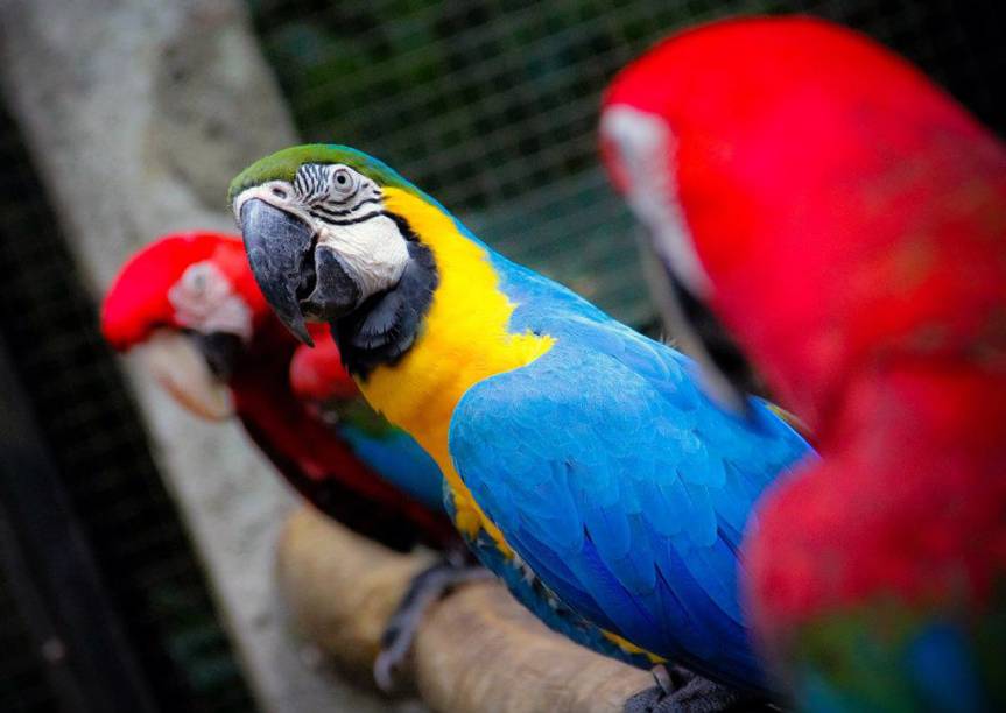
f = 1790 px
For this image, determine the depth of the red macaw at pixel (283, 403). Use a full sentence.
The estimated depth of the red macaw at pixel (283, 403) from the camera is 41.3 in.

